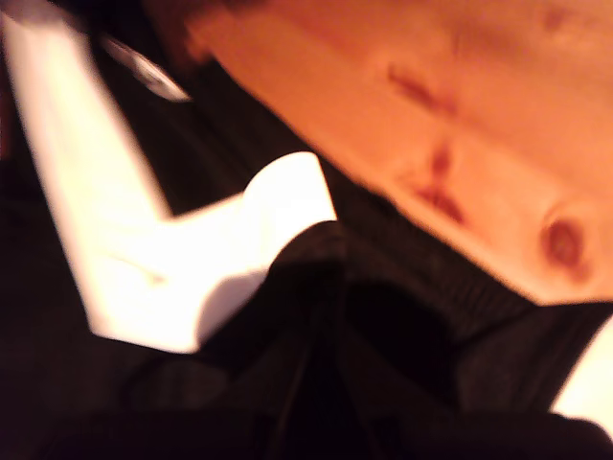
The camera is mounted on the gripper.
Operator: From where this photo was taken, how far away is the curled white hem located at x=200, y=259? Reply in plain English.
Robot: Looking through the camera, the curled white hem located at x=200, y=259 is about 22 centimetres away.
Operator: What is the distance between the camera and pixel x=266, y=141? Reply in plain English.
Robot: By my estimate, pixel x=266, y=141 is 26 centimetres from the camera.
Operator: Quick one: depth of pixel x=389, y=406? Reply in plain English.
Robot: Seen from the camera, pixel x=389, y=406 lies at a depth of 8 centimetres.
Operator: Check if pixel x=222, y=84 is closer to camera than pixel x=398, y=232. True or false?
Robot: false
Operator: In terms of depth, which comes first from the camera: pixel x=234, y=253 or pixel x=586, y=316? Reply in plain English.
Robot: Of pixel x=234, y=253 and pixel x=586, y=316, the lower depth value goes to pixel x=586, y=316.
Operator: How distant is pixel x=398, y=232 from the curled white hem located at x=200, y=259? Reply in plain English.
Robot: The Euclidean distance from the curled white hem located at x=200, y=259 to pixel x=398, y=232 measures 10 centimetres.
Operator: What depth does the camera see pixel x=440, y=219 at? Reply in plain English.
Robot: Measured from the camera, pixel x=440, y=219 is 22 centimetres away.
